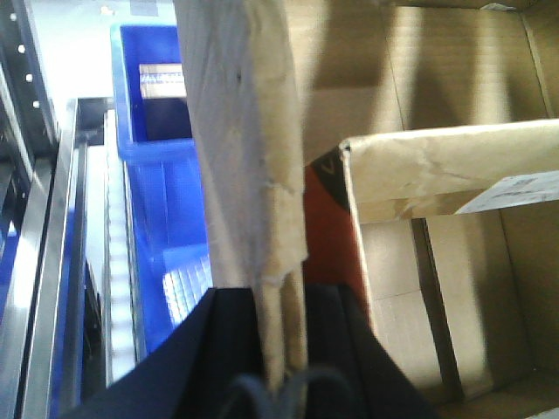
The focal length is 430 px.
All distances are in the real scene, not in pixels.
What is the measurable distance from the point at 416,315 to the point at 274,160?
269 mm

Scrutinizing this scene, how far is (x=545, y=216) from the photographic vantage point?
319 mm

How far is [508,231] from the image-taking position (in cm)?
33.9

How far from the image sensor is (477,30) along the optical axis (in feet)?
1.200

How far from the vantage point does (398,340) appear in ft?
0.995

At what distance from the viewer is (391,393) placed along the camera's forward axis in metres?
0.069

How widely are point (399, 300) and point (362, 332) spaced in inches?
9.45

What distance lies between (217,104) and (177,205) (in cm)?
49.0

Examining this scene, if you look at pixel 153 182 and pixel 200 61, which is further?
pixel 153 182

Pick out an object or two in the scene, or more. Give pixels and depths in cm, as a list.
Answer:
- box (245, 131): 9.4 cm

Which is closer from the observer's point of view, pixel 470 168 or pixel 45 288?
pixel 470 168

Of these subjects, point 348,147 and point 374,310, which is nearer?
point 348,147

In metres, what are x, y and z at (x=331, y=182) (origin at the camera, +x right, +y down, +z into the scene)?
(0.023, -0.003, 0.158)

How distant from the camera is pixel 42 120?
2.249ft

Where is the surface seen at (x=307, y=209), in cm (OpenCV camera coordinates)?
(1.5, 0.8, 17.0)

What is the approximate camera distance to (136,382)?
0.070m

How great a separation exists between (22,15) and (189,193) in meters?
0.338

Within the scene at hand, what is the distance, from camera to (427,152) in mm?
175
